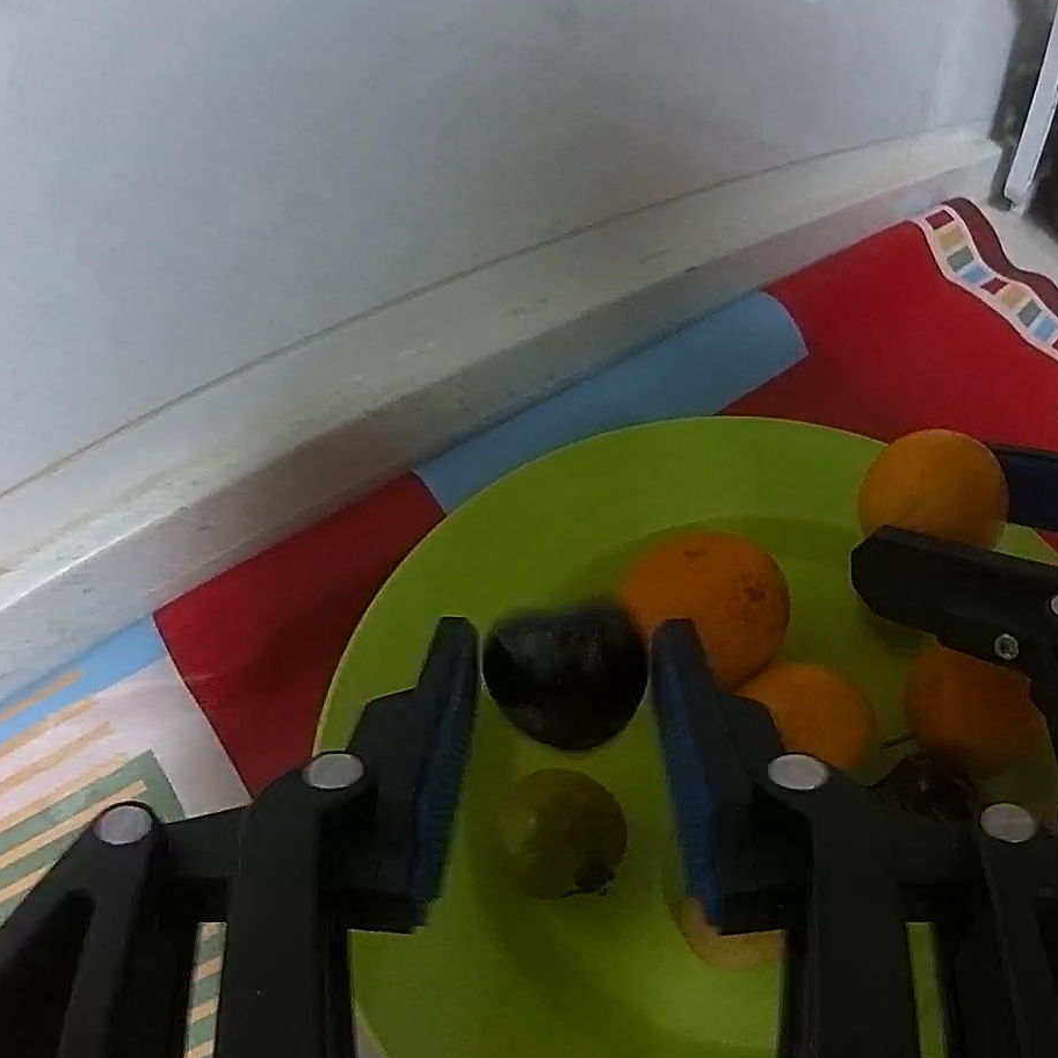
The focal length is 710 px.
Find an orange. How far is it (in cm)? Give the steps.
Position in the image: (711, 579)
Opposite edges: (643, 553), (782, 642)
Span in pixels = √((782 - 643)² + (642 - 553)²) = 165 px
Real span ≈ 3.8 cm
Depth = focal length × real span / span in pixels = 710 × 3.8 / 165 = 16.4 cm
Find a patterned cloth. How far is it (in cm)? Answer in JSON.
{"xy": [924, 296], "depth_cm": 29.5}
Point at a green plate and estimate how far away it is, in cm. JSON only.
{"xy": [563, 1034], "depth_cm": 10.8}
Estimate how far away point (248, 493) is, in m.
0.172
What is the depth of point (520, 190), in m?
0.193
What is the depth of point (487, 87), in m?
0.164
